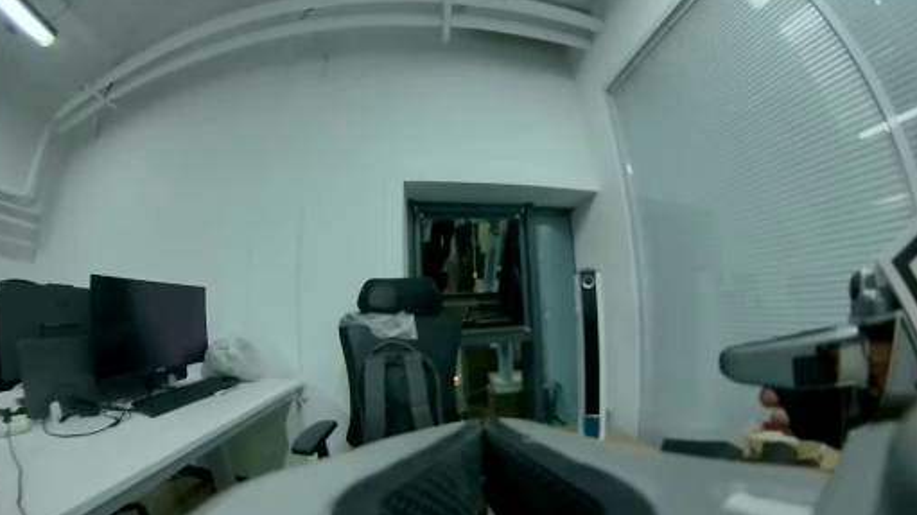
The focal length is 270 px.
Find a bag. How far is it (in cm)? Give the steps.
Position in the image: (399, 383)
Opposite edges: (358, 394), (440, 382)
Span in pixels = √((440 − 358)² + (394 − 382)²) = 83 px
True span ≈ 27.3 cm
Distance = focal length × true span ÷ span in pixels = 270 × 27.3 ÷ 83 = 88.8 cm
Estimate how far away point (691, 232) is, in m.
0.94
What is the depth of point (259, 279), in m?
1.21
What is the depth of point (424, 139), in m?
1.37
